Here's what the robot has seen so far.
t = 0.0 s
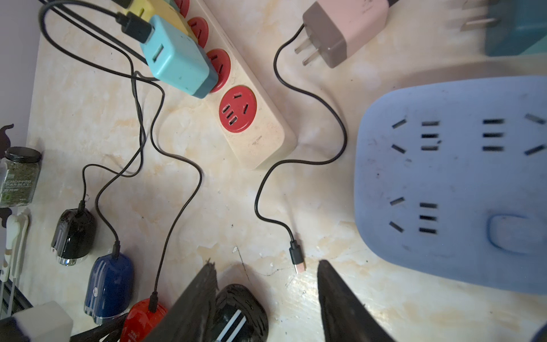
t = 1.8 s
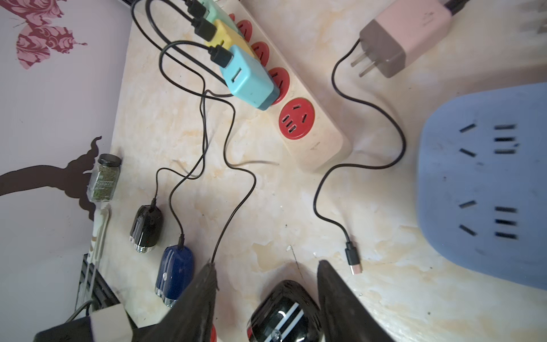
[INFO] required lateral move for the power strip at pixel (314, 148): Right
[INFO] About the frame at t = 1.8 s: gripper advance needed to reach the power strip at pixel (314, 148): 94 millimeters
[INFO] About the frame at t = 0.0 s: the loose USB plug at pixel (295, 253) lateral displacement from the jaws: 23 millimeters to the right
